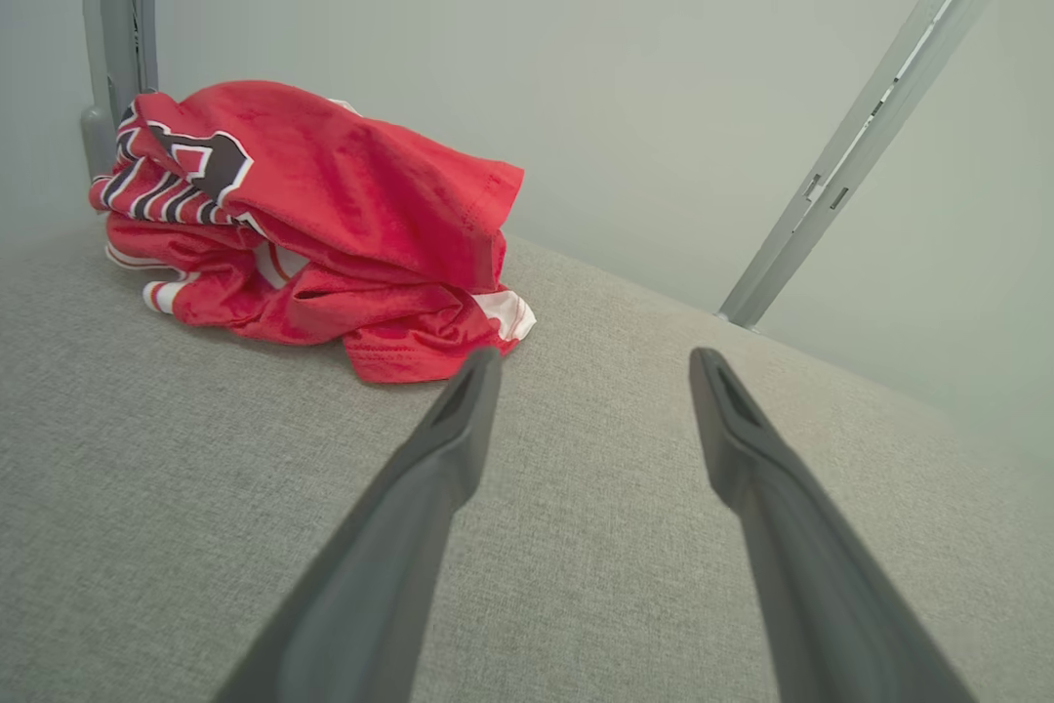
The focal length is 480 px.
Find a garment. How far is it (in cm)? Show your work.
Position in the image: (320, 218)
Edge pixels: (284, 343), (356, 115)
Size in the image = √((356 − 284)² + (343 − 115)²) = 239 px
Physical size ≈ 12.1 cm
Depth = focal length × physical size / size in the image = 480 × 12.1 / 239 = 24.3 cm
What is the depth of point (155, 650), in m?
0.152
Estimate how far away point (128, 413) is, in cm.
20.3
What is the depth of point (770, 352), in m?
0.474
